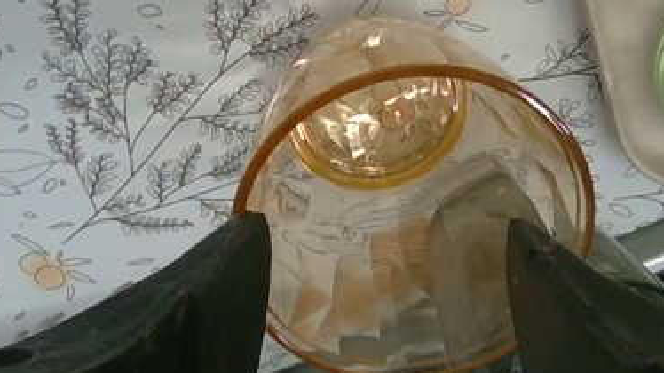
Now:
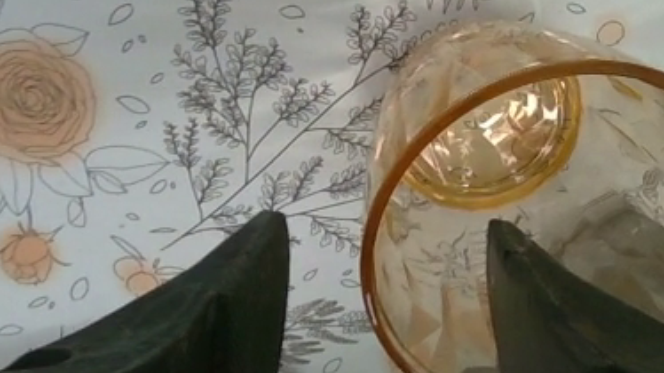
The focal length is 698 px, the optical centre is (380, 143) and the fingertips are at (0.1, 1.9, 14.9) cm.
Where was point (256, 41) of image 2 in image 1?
[120, 41]
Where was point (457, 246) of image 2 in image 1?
[351, 222]
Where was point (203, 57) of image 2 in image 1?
[71, 61]
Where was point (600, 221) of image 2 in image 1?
[475, 188]
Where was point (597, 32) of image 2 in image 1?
[445, 3]
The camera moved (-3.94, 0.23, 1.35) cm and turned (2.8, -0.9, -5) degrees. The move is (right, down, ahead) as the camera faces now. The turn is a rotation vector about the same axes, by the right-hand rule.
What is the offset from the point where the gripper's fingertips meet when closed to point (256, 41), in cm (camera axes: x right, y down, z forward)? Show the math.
In image 1: (120, 41)
Lens distortion: small
With the camera's turn undone = (120, 41) rotated by (-2.8, 0.9, 5) degrees = (142, 55)
Disparity in x = 142 − 256 = -114 px
Pixels from centre = 142 − 380 = -238 px
Depth = (focal length × move right − pixels from centre × move ahead) ÷ disparity = (698 × (-3.94) − (-238) × 1.35) ÷ (-114) = (-2750.12 − (-321.3)) ÷ (-114) = -2428.82 ÷ (-114) = 21.3 cm
Right of the camera = (x − centre x) × depth ÷ focal length = (256 − 380) × 21.3 ÷ 698 = -3.8 cm
Down from the camera = (y − centre y) × depth ÷ focal length = (41 − 143) × 21.3 ÷ 698 = -3.1 cm
Offset = (right, down, depth) − fingertips = (-3.8, -3.1, 21.3) − (0.1, 1.9, 14.9) = (-3.9, -5.0, 6.4) cm
Would the fingertips close on that exact spot? no
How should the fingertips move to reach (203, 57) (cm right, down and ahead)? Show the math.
In image 1: (71, 61)
Lens distortion: small
With the camera's turn undone = (71, 61) rotated by (-2.8, 0.9, 5) degrees = (92, 70)
Disparity in x = 92 − 203 = -111 px
Pixels from centre = 92 − 380 = -288 px
Depth = (focal length × move right − pixels from centre × move ahead) ÷ disparity = (698 × (-3.94) − (-288) × 1.35) ÷ (-111) = (-2750.12 − (-388.8)) ÷ (-111) = -2361.32 ÷ (-111) = 21.3 cm
Right of the camera = (x − centre x) × depth ÷ focal length = (203 − 380) × 21.3 ÷ 698 = -5.4 cm
Down from the camera = (y − centre y) × depth ÷ focal length = (57 − 143) × 21.3 ÷ 698 = -2.6 cm
Offset = (right, down, depth) − fingertips = (-5.4, -2.6, 21.3) − (0.1, 1.9, 14.9) = (-5.5, -4.5, 6.4) cm
Would the fingertips close on that exact spot? no
